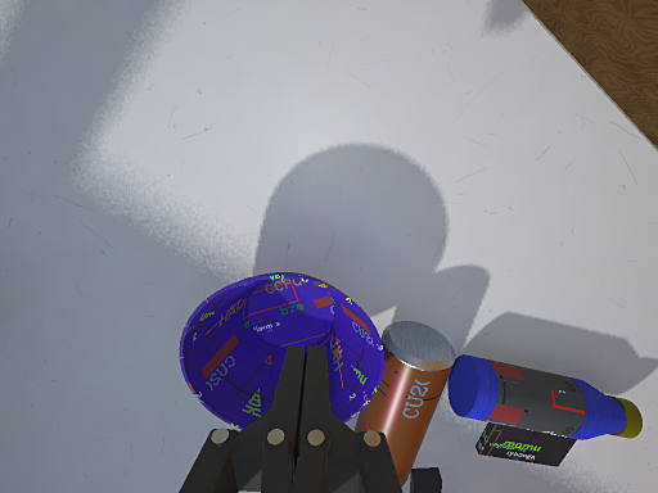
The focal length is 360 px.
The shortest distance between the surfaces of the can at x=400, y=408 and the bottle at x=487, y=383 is 1.7 cm.
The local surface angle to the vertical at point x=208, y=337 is 26°.
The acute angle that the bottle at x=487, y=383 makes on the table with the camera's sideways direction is 15°.
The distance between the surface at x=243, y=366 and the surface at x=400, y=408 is 11.6 cm.
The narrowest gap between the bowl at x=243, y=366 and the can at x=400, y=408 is 1.6 cm.
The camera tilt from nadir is 23°.
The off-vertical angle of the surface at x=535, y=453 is 90°.
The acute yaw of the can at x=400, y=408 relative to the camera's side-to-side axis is 80°.
